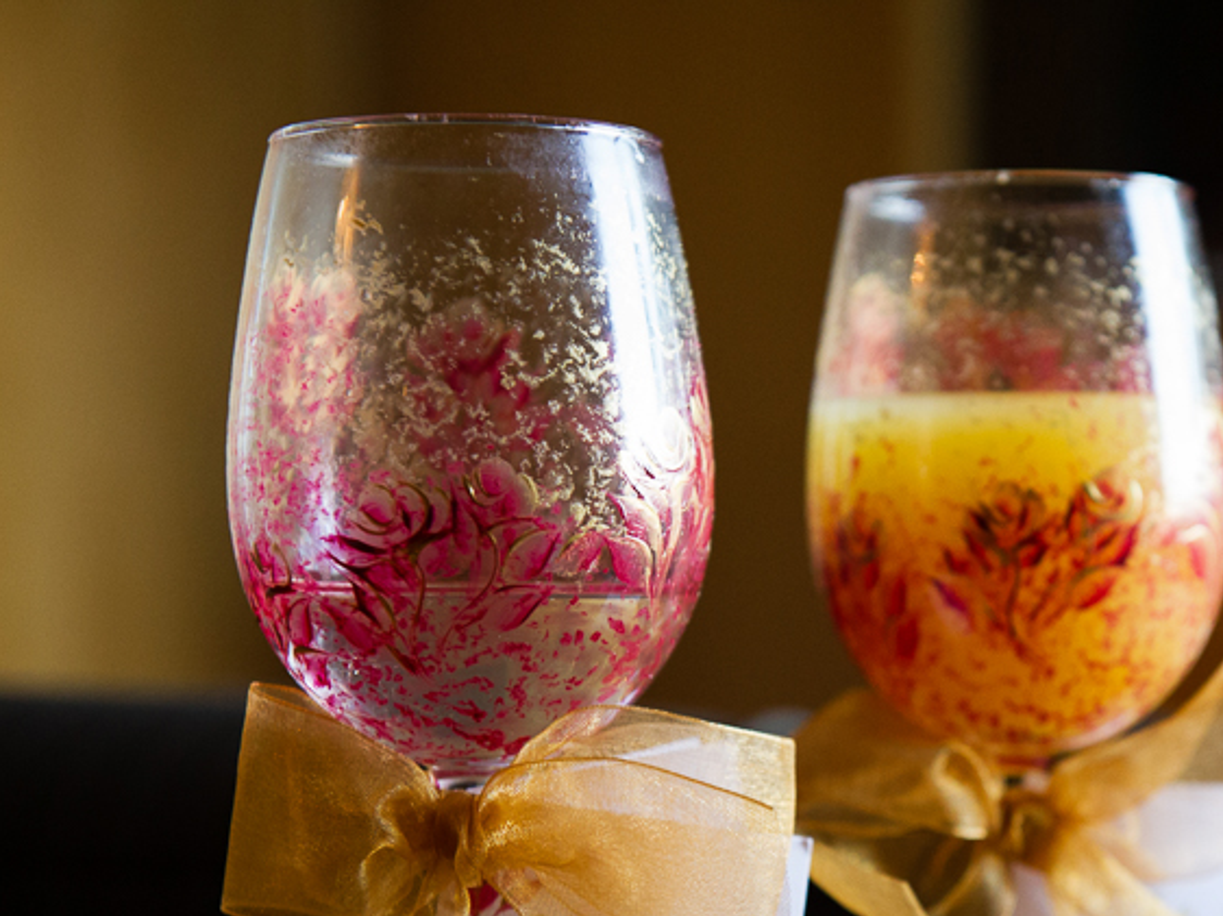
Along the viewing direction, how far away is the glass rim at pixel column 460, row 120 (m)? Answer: 0.618
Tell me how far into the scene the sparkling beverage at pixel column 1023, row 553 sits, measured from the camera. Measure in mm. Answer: 717
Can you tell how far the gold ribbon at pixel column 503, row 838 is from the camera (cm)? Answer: 63.0
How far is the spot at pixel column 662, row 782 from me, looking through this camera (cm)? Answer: 63.0
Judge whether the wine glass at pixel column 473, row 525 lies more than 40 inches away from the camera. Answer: no
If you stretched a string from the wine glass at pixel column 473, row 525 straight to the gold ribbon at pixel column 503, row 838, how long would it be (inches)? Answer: 2.2
